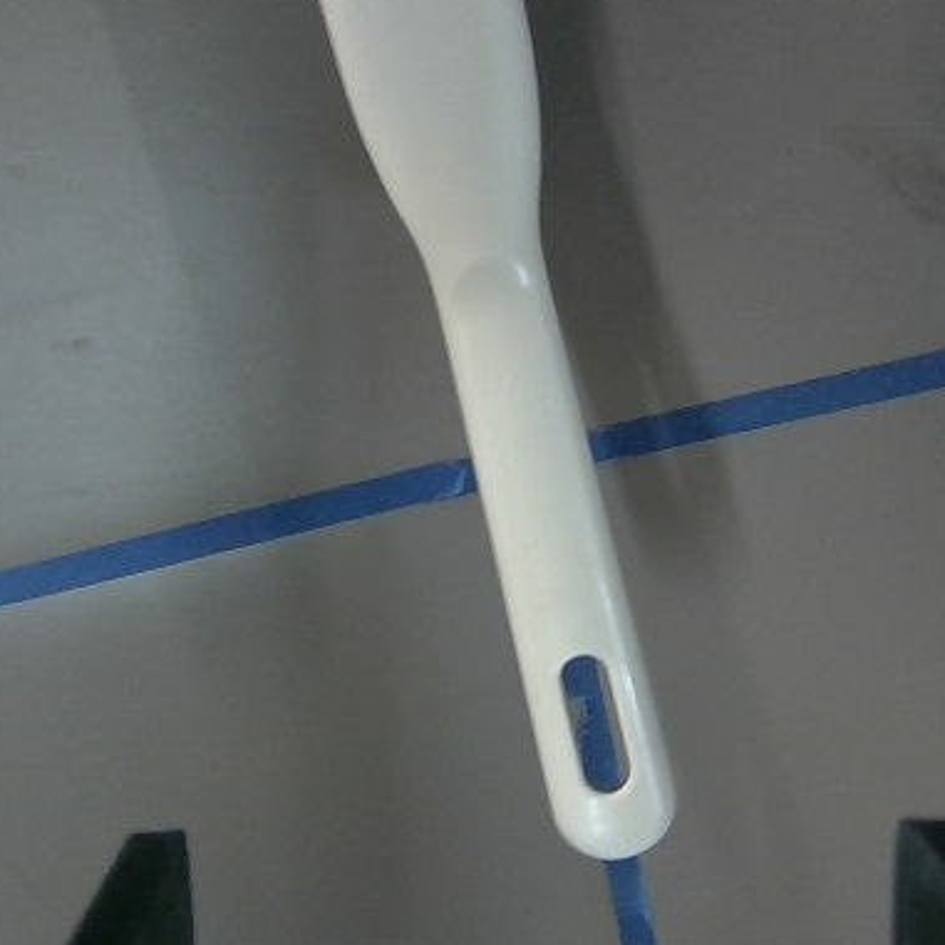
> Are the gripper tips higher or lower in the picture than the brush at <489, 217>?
Lower
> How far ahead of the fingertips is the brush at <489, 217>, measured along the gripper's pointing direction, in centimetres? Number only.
7.5
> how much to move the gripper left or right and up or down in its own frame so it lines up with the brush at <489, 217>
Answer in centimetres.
left by 0.4, up by 9.4
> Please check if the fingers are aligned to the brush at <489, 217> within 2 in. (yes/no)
No
